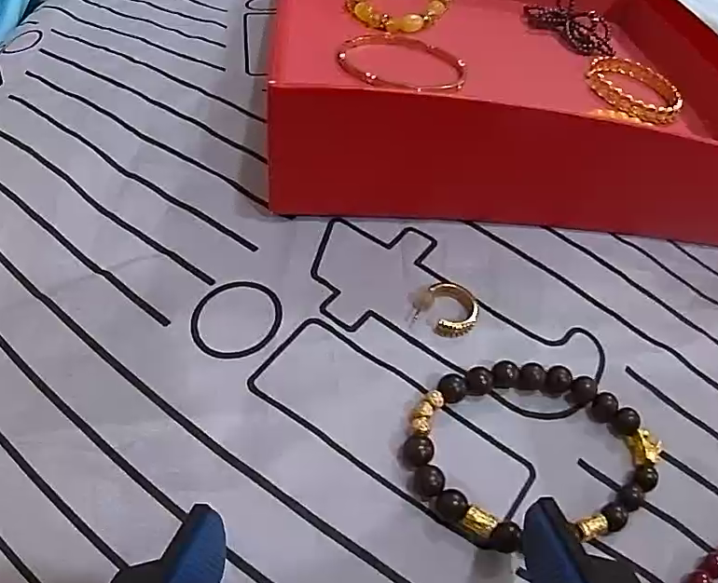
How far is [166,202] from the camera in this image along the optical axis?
0.608 feet

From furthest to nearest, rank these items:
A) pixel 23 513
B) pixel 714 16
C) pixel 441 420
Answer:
1. pixel 714 16
2. pixel 441 420
3. pixel 23 513

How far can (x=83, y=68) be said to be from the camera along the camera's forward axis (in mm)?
240

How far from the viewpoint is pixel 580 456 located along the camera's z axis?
0.14 metres

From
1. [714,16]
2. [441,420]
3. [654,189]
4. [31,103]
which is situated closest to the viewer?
[441,420]

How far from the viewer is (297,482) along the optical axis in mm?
131

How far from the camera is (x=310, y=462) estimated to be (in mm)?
134

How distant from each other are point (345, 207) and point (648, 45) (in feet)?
0.92

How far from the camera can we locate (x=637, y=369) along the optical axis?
16.3 centimetres

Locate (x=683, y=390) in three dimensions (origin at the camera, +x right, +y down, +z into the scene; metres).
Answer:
(0.104, 0.029, 0.160)

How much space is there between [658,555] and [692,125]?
0.25 m

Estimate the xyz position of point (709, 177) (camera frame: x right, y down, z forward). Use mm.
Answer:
(123, -44, 174)

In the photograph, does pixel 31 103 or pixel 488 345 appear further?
pixel 31 103

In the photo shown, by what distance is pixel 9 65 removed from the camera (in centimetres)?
24.2

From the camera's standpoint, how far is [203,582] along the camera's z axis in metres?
0.10

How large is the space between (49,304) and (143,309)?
0.03m

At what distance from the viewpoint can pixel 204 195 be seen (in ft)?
0.62

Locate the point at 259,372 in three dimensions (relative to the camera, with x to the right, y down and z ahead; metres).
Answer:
(-0.026, 0.021, 0.149)

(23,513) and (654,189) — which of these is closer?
(23,513)

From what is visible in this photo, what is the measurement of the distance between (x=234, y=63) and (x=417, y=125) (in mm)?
132

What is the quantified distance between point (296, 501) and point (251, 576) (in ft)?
0.07

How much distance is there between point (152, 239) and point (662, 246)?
7.26 inches

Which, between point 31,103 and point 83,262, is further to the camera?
point 31,103
